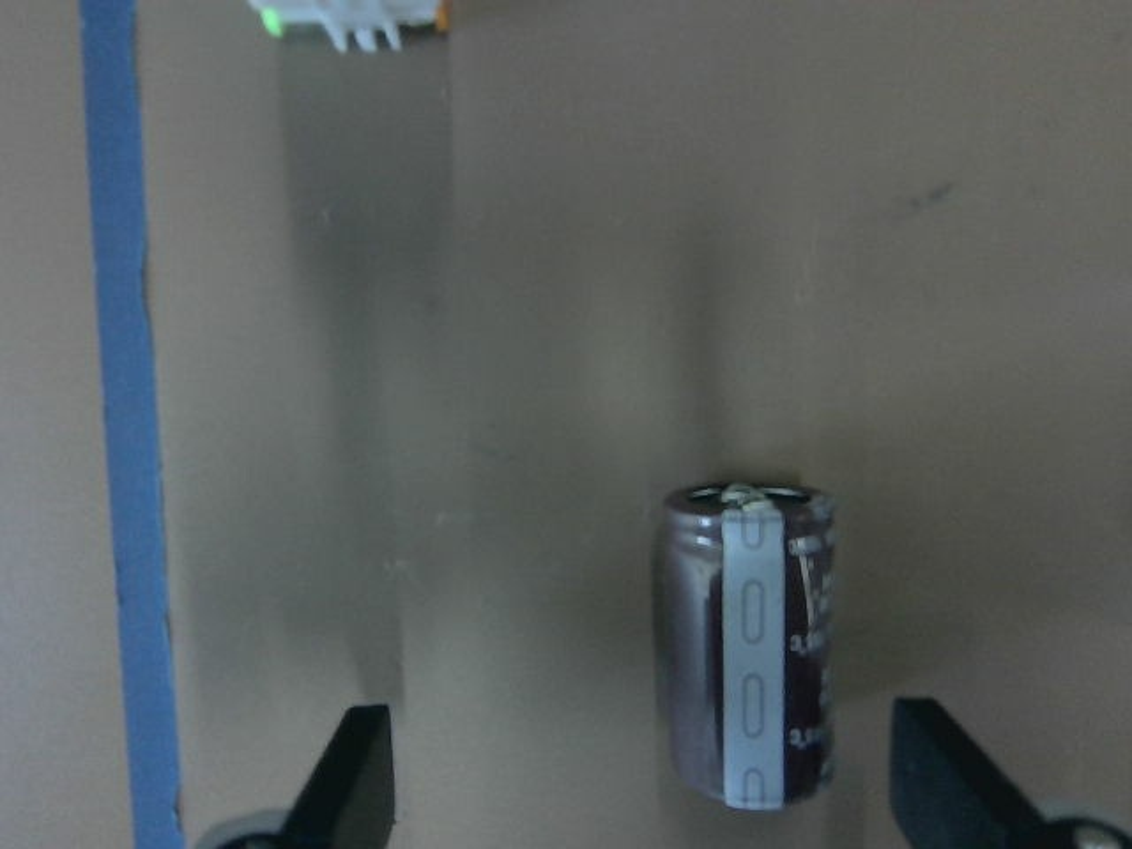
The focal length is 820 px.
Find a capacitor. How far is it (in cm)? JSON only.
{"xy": [745, 549], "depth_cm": 14.0}
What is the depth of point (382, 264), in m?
0.155
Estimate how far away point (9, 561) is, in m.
0.157
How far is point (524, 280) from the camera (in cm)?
15.7
